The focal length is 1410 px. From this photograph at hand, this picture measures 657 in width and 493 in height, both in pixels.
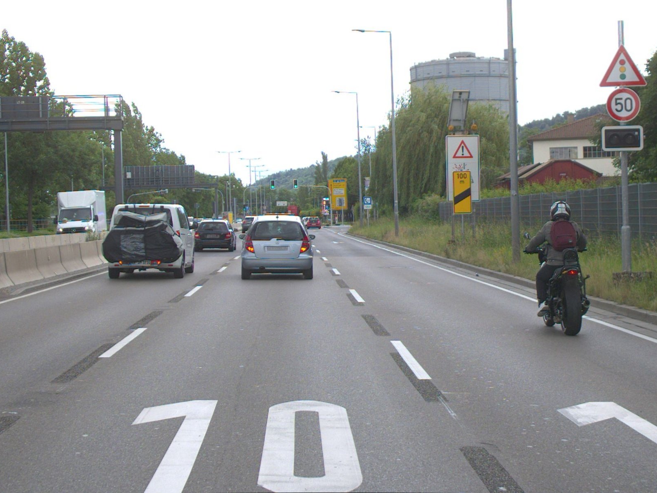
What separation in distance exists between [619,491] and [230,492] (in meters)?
2.16

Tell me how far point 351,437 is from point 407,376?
3677 mm

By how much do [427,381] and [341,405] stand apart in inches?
79.3

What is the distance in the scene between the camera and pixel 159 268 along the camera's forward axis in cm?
3373

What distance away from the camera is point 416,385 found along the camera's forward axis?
1263cm

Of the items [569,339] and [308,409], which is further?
[569,339]

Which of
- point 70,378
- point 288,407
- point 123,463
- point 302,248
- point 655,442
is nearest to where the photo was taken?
point 123,463

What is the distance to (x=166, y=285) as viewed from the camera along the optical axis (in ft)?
101

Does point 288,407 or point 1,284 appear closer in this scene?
point 288,407

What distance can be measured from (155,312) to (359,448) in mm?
13373

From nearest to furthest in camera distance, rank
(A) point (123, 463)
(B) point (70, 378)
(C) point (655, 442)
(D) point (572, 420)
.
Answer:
(A) point (123, 463)
(C) point (655, 442)
(D) point (572, 420)
(B) point (70, 378)

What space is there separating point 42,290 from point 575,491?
73.5ft

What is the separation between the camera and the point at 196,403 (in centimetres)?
1132

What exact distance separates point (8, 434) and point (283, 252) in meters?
23.5

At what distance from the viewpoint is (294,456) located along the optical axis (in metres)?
8.99

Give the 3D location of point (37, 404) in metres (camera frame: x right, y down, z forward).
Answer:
(-2.34, 1.27, 11.35)

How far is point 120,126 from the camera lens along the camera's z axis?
2442 inches

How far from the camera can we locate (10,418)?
10559 mm

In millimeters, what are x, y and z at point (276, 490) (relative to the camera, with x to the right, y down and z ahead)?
(-295, 1357, 7894)

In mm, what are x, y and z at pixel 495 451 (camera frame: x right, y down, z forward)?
(1095, 1332, 9222)

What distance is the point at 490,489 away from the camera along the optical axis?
7.84 m

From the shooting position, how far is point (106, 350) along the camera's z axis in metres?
15.9

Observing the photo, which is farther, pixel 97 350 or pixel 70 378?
pixel 97 350
